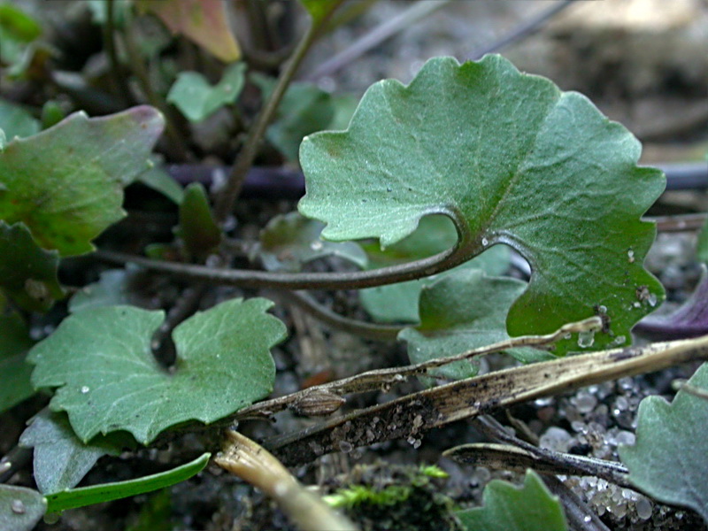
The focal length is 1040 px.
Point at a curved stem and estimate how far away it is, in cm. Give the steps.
Location: (299, 277)
Edges: (95, 253), (464, 261)
Size in the image = sqrt((464 - 95)**2 + (261 - 253)**2) = 369 px
Physical size ~ 1.6 cm
Depth = focal length * physical size / size in the image = 1040 * 1.6 / 369 = 4.5 cm
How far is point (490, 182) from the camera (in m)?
0.04
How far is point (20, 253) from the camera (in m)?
0.04
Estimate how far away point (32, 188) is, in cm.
4.5
